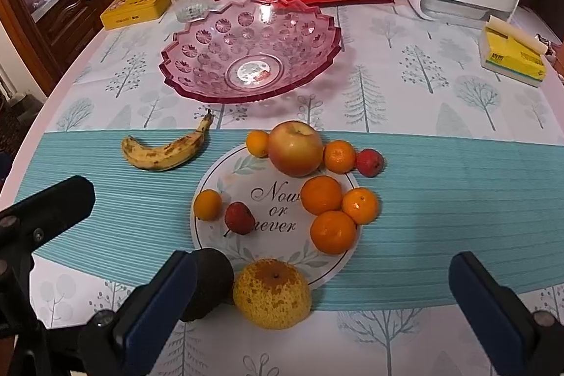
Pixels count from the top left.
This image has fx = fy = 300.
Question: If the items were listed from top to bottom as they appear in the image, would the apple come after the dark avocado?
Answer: no

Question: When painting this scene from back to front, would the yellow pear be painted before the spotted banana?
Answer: no

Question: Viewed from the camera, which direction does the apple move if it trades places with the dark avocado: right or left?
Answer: left

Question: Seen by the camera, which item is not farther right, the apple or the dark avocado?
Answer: the dark avocado

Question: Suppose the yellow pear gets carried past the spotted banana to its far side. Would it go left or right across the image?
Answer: left

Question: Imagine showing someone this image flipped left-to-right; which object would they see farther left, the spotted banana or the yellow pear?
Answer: the yellow pear

